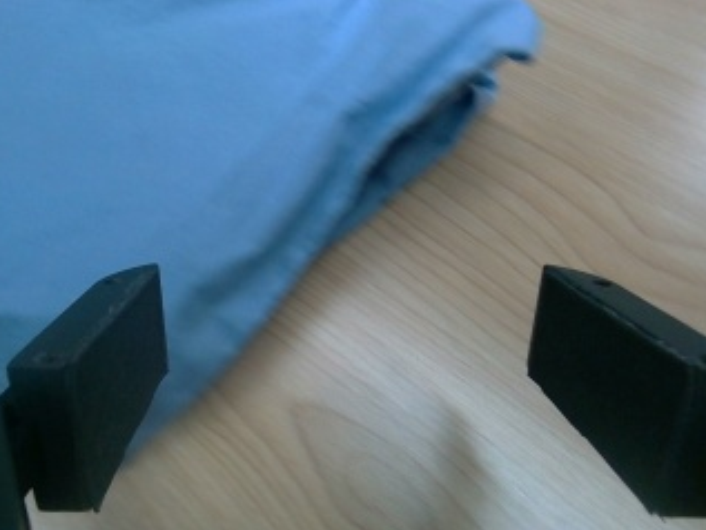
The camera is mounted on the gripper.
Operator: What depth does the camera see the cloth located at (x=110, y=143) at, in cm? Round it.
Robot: 15 cm
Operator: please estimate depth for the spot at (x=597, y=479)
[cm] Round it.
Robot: 13 cm
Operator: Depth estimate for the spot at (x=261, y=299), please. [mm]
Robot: 130 mm
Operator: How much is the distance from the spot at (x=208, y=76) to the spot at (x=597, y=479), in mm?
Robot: 168 mm
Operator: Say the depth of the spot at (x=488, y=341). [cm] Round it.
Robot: 15 cm
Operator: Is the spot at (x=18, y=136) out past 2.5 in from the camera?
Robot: yes
